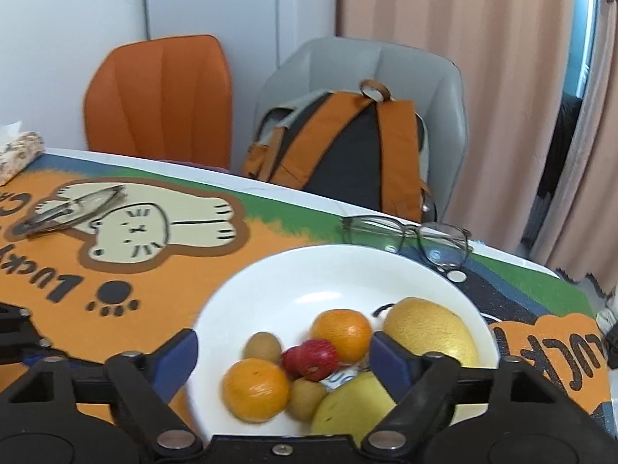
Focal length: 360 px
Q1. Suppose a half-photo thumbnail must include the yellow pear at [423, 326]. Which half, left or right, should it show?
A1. right

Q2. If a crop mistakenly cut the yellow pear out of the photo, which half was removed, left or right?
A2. right

